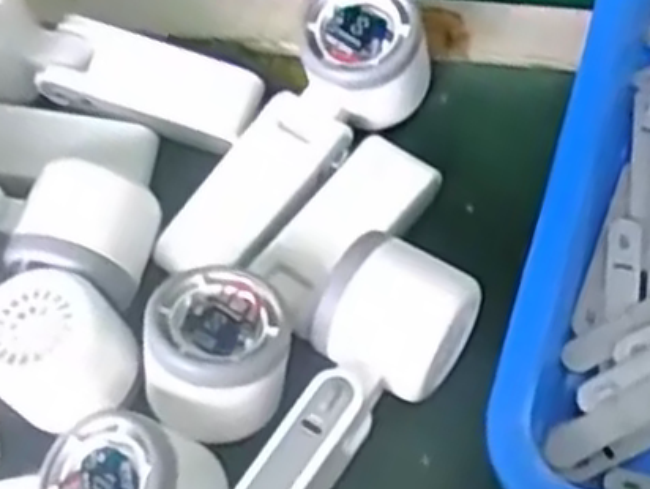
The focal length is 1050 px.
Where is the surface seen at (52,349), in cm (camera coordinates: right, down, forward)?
(-10.9, 4.3, 42.5)

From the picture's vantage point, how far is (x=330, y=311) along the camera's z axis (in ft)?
1.40

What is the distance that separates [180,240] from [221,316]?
0.07m

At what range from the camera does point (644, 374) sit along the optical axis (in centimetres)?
43.0

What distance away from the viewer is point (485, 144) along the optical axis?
0.52 m

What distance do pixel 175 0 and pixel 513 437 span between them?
316mm

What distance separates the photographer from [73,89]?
0.52m

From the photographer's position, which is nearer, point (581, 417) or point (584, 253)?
point (581, 417)

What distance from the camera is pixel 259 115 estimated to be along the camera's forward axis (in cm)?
50.9

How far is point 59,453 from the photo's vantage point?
0.41 metres

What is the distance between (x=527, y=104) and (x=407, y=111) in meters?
0.06

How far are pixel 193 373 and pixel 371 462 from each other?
0.282ft

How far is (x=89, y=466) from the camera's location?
40.3cm

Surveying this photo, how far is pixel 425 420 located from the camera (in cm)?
44.3

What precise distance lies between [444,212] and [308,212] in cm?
6.8

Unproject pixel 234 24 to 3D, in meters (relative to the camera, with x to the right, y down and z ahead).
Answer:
(-0.048, -0.116, 0.575)

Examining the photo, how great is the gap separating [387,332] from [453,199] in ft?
0.35

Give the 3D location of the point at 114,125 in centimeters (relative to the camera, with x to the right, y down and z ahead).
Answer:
(-10.1, -5.6, 51.9)

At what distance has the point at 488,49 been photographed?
1.803ft
